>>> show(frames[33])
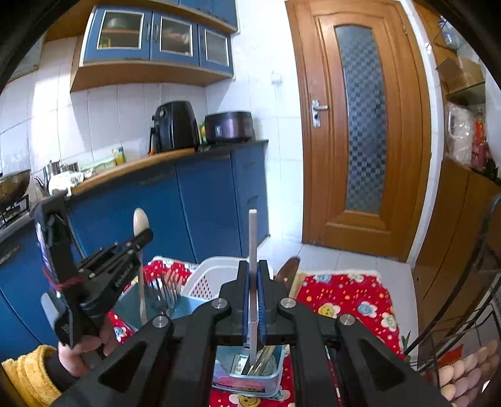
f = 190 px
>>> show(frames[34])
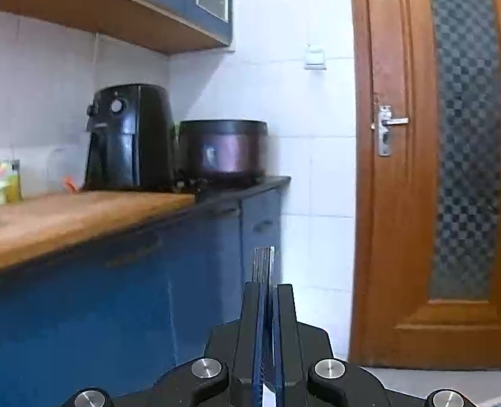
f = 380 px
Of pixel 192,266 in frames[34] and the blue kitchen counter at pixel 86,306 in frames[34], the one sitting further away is pixel 192,266 in frames[34].
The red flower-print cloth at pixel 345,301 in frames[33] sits 30.0 centimetres from the camera.
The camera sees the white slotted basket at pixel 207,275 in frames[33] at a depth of 33.0 centimetres.
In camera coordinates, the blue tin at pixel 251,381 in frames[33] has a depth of 13.8 centimetres.
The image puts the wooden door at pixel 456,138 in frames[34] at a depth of 117.7 centimetres.
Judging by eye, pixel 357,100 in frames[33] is 85.8 centimetres from the camera.
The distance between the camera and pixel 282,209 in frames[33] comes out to 146.3 centimetres.
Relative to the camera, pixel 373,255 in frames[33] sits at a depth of 118.3 centimetres.
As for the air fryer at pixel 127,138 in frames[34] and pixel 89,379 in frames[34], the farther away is the air fryer at pixel 127,138 in frames[34].
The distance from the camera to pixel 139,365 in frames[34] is 65.7 centimetres.
